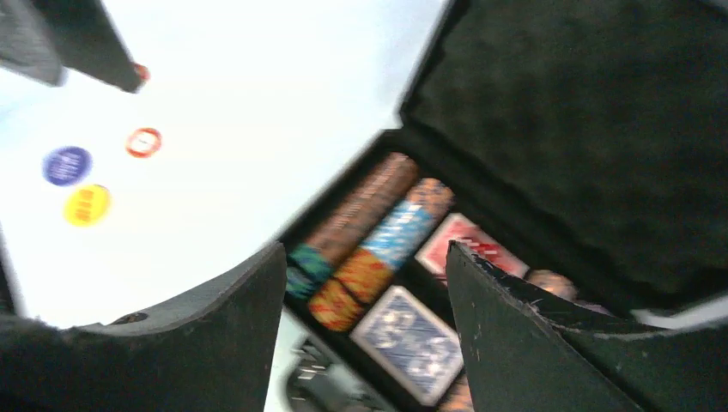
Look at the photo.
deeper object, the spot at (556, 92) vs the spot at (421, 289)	The spot at (421, 289)
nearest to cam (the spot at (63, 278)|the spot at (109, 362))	The spot at (109, 362)
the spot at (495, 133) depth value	34.8 cm
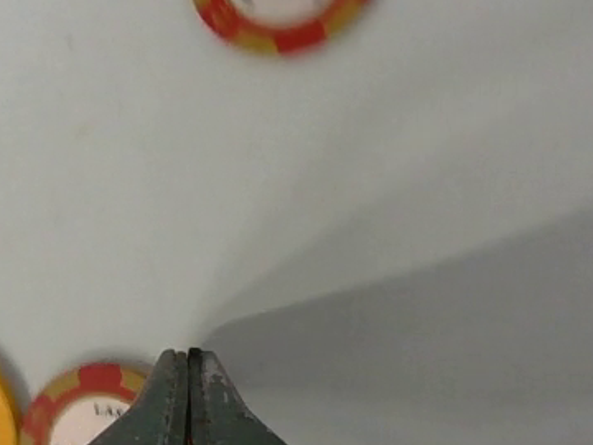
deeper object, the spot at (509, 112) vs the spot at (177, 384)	The spot at (509, 112)
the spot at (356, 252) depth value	14.8 cm
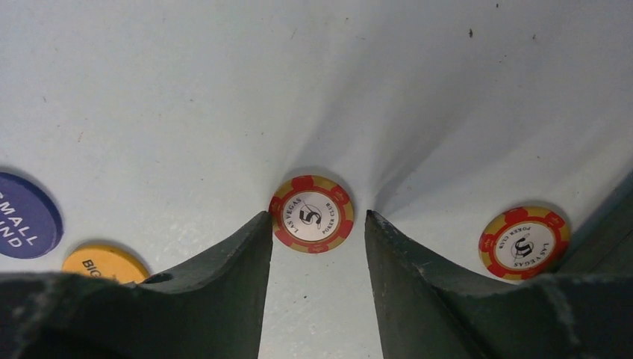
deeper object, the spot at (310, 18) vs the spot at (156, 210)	The spot at (156, 210)
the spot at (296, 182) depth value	14.5 cm
